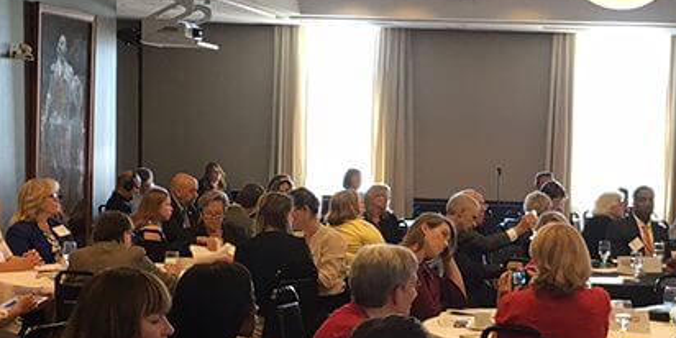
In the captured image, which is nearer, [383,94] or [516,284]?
[516,284]

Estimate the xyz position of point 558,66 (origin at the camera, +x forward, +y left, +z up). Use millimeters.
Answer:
(17062, -2732, 1284)

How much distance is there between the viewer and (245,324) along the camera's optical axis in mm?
3910

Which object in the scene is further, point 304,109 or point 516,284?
point 304,109

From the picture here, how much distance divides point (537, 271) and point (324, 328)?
0.88 meters

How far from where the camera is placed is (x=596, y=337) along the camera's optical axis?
17.2 ft

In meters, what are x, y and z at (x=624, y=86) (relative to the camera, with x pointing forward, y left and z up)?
(17.05, -3.57, 1.05)

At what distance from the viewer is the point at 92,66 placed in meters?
13.0

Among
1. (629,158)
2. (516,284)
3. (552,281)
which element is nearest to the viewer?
(552,281)

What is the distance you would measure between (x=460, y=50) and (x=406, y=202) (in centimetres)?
204

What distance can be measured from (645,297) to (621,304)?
2.15 m

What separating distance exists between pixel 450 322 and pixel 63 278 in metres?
2.08

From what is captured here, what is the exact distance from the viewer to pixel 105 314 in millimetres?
3485

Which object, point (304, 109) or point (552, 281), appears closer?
point (552, 281)

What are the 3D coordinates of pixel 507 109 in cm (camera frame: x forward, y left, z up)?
(1732, -213, 76)

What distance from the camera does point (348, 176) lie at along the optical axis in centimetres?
1461

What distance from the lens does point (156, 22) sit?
14.5 m

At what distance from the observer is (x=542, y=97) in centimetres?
1724

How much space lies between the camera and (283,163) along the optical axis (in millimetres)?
17691

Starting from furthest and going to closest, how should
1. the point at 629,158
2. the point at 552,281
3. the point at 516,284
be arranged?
the point at 629,158 > the point at 516,284 > the point at 552,281

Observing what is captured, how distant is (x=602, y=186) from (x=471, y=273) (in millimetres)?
8872

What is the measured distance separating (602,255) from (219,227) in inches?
115

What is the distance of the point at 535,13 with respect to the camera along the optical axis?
1584 centimetres
